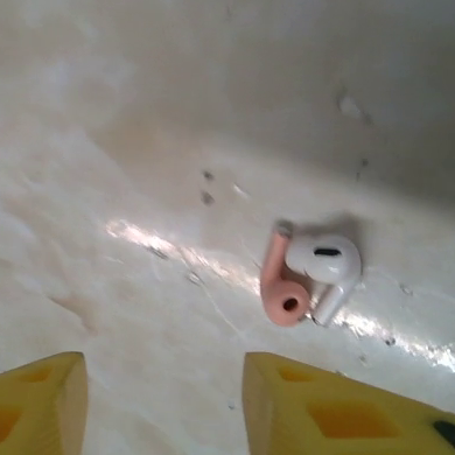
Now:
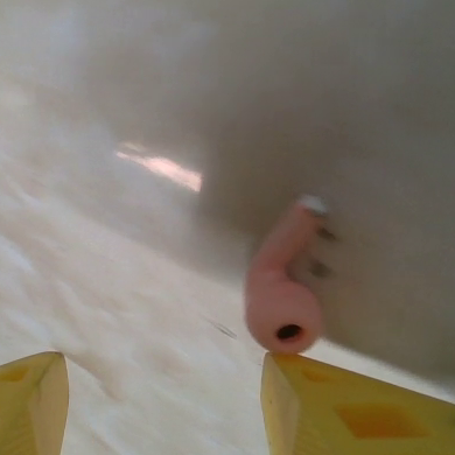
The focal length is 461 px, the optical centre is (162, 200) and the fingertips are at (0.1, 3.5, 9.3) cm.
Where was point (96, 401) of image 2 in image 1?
[79, 336]
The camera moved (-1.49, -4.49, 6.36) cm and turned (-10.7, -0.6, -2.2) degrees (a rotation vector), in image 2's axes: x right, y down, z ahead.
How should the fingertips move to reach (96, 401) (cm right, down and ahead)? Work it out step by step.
Same point in image 1: (79, 336)
Lens distortion: small
Without the rotation = (79, 336) rotated by (10.7, 0.6, 2.2) degrees = (83, 243)
Parallax in y = 243 - 401 = -158 px
Pixels from centre = 243 - 200 = 43 px
Depth = (focal length * move down - pixels from centre * move ahead) / parallax = (461 * (-4.49) - 43 * 6.36) / (-158) = (-2069.89 - 273.48) / (-158) = -2343.37 / (-158) = 14.8 cm
Right of the camera = (x - centre x) * depth / focal length = (96 - 162) * 14.8 / 461 = -2.1 cm
Down from the camera = (y - centre y) * depth / focal length = (401 - 200) * 14.8 / 461 = 6.5 cm
From the fingertips = (right, down, depth) - fingertips = (-2.1, 6.5, 14.8) - (0.1, 3.5, 9.3) = (-2.2, 3.0, 5.5) cm
Between the fingers? no
